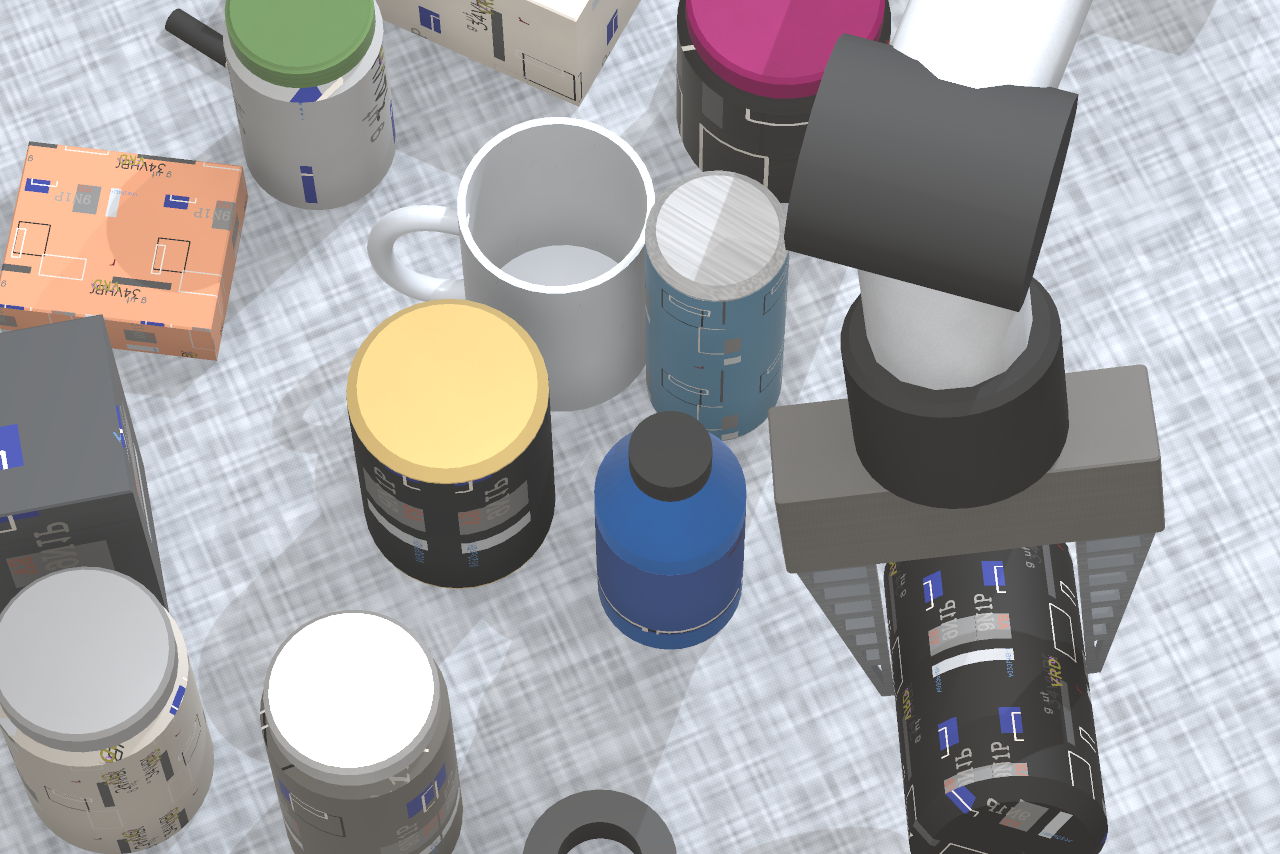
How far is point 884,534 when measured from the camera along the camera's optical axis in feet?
4.59

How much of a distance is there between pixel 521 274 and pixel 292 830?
0.854 ft

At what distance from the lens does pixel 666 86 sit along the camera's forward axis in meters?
1.75

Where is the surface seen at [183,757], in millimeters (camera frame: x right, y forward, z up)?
(-165, 1566, -120)

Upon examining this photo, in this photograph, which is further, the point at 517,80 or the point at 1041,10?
the point at 517,80

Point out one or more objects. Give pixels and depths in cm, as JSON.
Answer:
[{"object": "jar", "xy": [102, 711], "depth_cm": 151.0}, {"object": "bottle", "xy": [670, 532], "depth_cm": 156.2}]

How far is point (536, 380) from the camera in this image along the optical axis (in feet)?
5.17

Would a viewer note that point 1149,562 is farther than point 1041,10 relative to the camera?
Yes

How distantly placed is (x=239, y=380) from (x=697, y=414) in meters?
0.18

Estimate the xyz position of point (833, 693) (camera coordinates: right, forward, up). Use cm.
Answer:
(7.3, 164.2, -10.1)

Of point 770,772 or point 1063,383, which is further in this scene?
point 770,772

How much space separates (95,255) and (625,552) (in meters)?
0.26

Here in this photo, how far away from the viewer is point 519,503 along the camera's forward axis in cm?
160.6

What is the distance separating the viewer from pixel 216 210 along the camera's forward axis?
1.70m

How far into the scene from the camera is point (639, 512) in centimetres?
156.1

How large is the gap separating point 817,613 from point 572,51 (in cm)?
24.4

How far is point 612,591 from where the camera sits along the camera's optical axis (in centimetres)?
162.3

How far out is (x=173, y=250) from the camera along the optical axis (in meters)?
1.69
